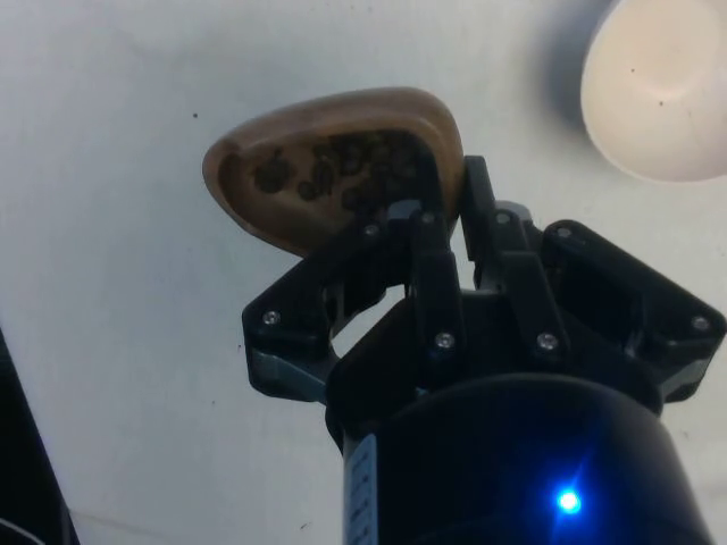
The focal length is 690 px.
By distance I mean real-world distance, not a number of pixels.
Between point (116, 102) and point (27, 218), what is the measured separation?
0.117 m

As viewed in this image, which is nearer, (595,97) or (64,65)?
(595,97)

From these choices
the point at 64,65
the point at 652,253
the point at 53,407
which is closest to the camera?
the point at 64,65

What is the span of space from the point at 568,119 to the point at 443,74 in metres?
0.080

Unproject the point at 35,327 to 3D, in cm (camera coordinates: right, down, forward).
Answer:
(-25.5, 3.3, 53.9)

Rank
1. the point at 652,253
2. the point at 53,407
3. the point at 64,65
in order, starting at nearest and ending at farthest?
the point at 64,65 < the point at 652,253 < the point at 53,407

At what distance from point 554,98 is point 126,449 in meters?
0.458

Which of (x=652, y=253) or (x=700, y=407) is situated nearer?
(x=652, y=253)

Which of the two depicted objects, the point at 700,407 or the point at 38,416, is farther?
the point at 38,416

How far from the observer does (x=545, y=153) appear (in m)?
0.429

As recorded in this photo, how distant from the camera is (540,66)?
39.8 cm

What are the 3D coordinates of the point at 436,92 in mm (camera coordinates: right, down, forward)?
(42, -114, 411)

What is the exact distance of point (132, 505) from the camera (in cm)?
65.7

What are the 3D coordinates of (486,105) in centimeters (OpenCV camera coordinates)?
(7.2, -10.8, 41.4)

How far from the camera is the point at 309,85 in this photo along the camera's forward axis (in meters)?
0.414

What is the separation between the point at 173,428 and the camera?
0.593 meters

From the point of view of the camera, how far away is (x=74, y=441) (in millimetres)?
610

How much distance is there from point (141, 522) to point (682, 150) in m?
0.571

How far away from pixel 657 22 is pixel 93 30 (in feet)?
1.038

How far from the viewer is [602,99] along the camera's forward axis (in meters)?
0.382

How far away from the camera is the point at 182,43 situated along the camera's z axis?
0.405 metres

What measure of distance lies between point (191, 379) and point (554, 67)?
1.176 ft

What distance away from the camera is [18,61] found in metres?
0.418
